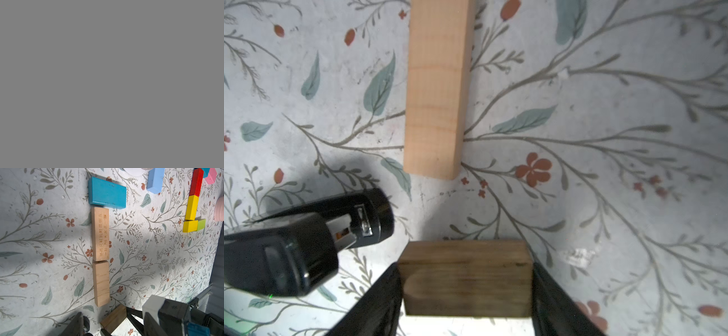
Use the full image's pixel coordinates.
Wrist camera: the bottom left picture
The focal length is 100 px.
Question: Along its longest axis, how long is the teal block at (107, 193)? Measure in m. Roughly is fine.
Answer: about 0.06 m

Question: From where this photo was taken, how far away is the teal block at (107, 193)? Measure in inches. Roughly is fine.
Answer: about 6 in

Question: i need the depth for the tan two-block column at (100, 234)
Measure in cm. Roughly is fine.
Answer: about 16 cm

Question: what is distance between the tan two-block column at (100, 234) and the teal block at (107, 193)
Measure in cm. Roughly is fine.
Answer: about 5 cm

